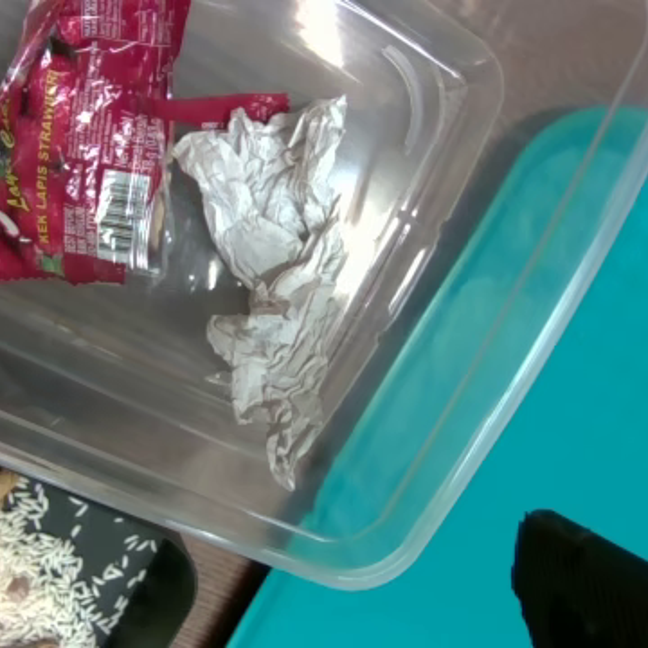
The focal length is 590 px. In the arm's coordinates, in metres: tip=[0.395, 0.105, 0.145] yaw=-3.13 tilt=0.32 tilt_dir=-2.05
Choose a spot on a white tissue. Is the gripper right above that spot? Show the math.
White tissue: pixel (260, 164)
Spot straight below the gripper: (181, 346)
Offset right in the picture ≈ 0.028 m
Offset up in the picture ≈ 0.071 m
Picture right, in the arm's axes = (cos(yaw), sin(yaw)) = (cos(-3.13), sin(-3.13)) = (-1.000, -0.012)
Picture up, in the arm's axes = (-sin(yaw), cos(yaw)) = (0.012, -1.000)
Move = offset right × picture right + offset up × picture up = 0.028 × (-1.000, -0.012) + 0.071 × (0.012, -1.000) = (-0.027, -0.071) m
New position = tip + move = (0.395, 0.105) + (-0.027, -0.071) = (0.368, 0.034) m
Length of the move = √((-0.027)² + (-0.071)²) = 0.076 m
Lined up (within 0.02 m)? 0.076 ≥ 0.02, so no
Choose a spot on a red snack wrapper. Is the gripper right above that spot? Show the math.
Red snack wrapper: pixel (76, 141)
Spot straight below the gripper: (181, 346)
Offset right in the picture ≈ -0.036 m
Offset up in the picture ≈ 0.077 m
Picture right, in the arm's axes = (cos(yaw), sin(yaw)) = (cos(-3.13), sin(-3.13)) = (-1.000, -0.012)
Picture up, in the arm's axes = (-sin(yaw), cos(yaw)) = (0.012, -1.000)
Move = offset right × picture right + offset up × picture up = -0.036 × (-1.000, -0.012) + 0.077 × (0.012, -1.000) = (0.037, -0.077) m
New position = tip + move = (0.395, 0.105) + (0.037, -0.077) = (0.432, 0.028) m
Length of the move = √(0.037² + (-0.077)²) = 0.085 m
Lined up (within 0.02 m)? 0.085 ≥ 0.02, so no
